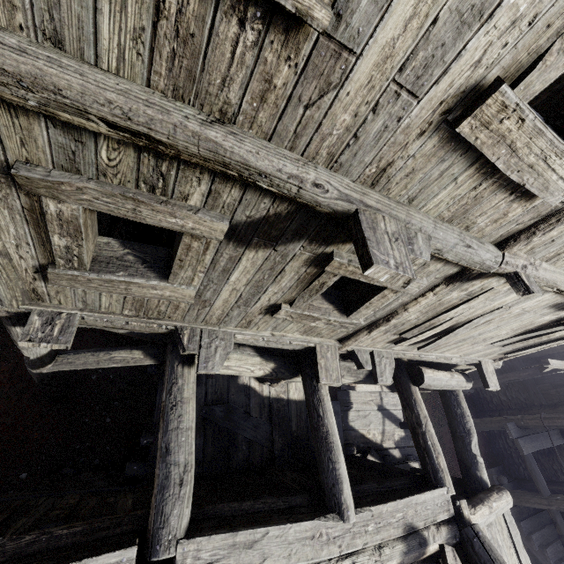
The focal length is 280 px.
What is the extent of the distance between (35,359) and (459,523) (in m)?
7.14

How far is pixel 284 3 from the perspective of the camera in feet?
3.97

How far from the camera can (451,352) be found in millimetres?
6055

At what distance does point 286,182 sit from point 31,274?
2.67m

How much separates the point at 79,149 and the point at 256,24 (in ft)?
4.11

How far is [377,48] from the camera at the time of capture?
4.69ft

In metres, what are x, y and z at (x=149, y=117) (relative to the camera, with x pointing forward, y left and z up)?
(1.50, 0.70, 0.87)

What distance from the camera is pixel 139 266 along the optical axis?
9.66ft

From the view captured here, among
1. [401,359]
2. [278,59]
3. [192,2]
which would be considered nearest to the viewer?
[192,2]

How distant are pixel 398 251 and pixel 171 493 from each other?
130 inches

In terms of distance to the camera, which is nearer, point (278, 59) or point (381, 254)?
point (278, 59)

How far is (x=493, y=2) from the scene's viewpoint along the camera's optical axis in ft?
4.33

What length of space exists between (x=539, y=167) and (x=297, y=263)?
201cm

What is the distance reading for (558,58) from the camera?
151 centimetres

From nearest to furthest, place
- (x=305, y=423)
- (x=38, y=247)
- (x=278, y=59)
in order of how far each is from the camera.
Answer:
(x=278, y=59), (x=38, y=247), (x=305, y=423)

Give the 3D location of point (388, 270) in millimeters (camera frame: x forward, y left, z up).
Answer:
(1937, -729, 82)

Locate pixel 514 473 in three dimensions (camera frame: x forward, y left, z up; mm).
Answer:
(11609, -9560, -7891)

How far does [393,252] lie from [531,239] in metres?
1.78

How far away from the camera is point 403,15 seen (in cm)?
133

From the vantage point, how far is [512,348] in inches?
242

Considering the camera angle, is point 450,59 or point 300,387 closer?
point 450,59

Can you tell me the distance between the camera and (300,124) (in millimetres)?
1718

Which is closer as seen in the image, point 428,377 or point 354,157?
point 354,157
